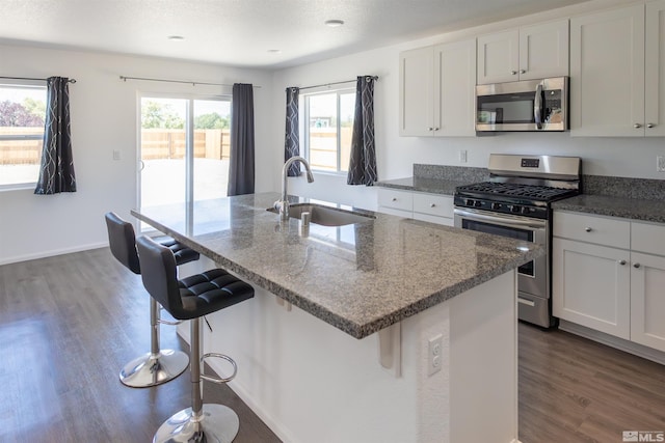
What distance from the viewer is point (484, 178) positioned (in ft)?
13.3

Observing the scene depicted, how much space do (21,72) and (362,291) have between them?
5269mm

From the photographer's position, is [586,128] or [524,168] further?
[524,168]

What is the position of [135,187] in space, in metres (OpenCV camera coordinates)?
(-2.56, -0.45, 5.70)

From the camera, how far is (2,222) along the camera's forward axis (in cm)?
491

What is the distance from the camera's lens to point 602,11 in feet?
9.62

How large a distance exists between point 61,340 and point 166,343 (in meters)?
0.73

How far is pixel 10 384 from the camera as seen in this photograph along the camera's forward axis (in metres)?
2.48

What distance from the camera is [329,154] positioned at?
5.98m

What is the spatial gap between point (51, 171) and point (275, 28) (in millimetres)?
3023

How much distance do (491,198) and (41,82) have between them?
16.2 feet

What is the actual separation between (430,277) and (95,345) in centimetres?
254

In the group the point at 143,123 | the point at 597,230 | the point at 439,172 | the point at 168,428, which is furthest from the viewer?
the point at 143,123

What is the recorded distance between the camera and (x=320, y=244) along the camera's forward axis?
1915mm

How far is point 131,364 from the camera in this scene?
8.74 ft

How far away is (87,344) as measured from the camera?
2.96 m

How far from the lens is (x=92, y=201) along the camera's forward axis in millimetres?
5414

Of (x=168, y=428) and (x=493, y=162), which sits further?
(x=493, y=162)

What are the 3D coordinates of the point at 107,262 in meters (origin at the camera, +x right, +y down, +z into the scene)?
(-2.50, 0.46, 4.89)

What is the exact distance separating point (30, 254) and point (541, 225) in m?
5.37

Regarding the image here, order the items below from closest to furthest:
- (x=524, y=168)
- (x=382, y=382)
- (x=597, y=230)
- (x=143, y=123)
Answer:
(x=382, y=382)
(x=597, y=230)
(x=524, y=168)
(x=143, y=123)

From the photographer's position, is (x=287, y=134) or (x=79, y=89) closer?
(x=79, y=89)

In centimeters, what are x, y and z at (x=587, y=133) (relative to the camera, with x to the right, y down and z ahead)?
(180, -62, 310)
